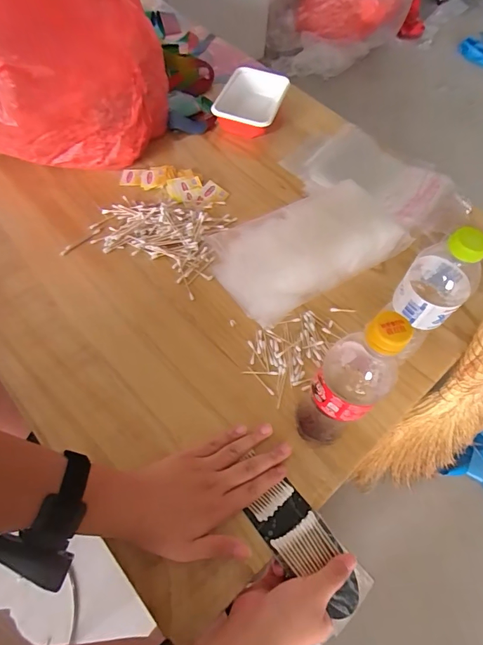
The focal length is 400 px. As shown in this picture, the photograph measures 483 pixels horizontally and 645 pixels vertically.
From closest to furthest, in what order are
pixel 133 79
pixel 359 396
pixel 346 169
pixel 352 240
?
pixel 359 396
pixel 352 240
pixel 133 79
pixel 346 169

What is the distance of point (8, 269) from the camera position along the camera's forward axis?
1.878 feet

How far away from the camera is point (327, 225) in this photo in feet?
1.881

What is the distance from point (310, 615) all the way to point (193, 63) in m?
0.972

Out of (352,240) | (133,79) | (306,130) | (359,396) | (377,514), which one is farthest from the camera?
(377,514)

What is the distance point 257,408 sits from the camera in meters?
0.498

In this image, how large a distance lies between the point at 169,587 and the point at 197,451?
132 millimetres

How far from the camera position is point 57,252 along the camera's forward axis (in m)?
0.595

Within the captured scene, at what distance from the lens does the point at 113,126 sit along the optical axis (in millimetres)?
654

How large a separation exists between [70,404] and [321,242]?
0.396 m

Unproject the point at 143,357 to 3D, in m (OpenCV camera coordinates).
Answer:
(-0.131, 0.046, 0.533)

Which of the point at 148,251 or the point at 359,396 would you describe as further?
the point at 148,251

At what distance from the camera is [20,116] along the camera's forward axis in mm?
563

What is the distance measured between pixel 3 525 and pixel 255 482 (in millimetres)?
240

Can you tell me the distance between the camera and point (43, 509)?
1.131ft

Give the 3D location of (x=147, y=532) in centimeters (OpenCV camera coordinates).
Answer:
(-9.1, 20.4, 38.9)

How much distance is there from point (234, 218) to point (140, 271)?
0.177m

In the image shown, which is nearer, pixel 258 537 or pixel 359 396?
pixel 359 396

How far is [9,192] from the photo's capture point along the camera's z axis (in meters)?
0.662

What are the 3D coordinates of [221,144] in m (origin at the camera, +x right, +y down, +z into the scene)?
(-0.039, -0.343, 0.769)

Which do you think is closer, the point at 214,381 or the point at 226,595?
the point at 226,595

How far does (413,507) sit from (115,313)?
2.654 ft

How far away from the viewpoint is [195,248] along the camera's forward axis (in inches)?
23.90
